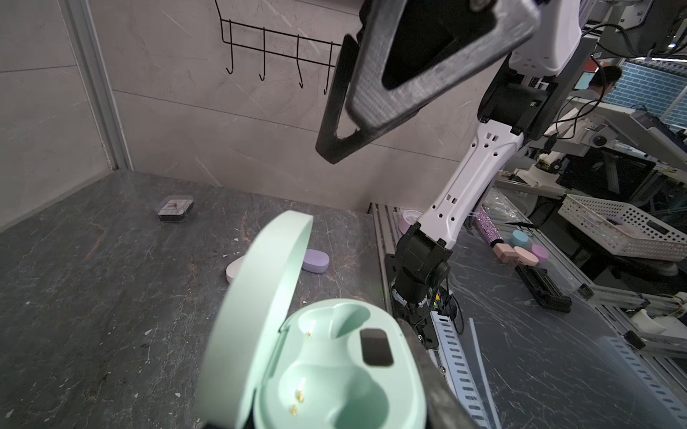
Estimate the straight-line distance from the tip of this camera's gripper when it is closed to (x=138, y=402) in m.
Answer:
0.350

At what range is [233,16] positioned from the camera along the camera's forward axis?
0.524 meters

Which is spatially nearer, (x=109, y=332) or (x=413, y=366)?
(x=413, y=366)

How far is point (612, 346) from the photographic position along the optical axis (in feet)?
1.584

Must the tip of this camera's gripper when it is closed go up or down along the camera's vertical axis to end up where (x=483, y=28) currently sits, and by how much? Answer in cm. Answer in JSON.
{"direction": "up", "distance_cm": 11.6}

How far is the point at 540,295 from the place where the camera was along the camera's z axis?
0.541m

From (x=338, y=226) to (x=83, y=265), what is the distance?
0.486 m

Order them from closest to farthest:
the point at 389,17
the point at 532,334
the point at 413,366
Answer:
1. the point at 413,366
2. the point at 389,17
3. the point at 532,334

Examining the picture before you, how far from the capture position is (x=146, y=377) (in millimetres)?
304

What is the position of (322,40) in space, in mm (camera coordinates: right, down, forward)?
(-47, -343, 541)

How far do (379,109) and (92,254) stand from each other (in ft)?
1.908

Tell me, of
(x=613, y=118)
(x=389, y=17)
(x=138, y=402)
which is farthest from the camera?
(x=613, y=118)

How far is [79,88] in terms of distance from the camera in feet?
1.822

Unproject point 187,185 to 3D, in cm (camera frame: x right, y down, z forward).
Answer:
(-42.0, -4.4, 64.8)

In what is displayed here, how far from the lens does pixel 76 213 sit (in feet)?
1.618

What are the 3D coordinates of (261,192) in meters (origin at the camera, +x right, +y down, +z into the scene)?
(-0.253, -0.031, 0.746)

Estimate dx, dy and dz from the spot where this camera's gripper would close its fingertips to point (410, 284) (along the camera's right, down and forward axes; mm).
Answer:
(123, 87, 341)

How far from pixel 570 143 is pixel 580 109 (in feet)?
0.302

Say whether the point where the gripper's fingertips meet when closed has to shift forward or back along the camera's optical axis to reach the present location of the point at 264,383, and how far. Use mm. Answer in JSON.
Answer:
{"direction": "back", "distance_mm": 35}

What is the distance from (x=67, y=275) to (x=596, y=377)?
909 mm

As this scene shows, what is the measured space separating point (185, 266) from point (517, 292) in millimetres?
710

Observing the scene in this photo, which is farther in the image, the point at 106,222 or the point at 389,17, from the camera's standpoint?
the point at 106,222

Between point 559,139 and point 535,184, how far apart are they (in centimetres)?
53.4

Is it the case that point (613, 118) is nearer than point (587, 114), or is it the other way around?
point (613, 118)

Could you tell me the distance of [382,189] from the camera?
732 mm

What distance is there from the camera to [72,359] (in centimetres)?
30.4

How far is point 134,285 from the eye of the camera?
397 millimetres
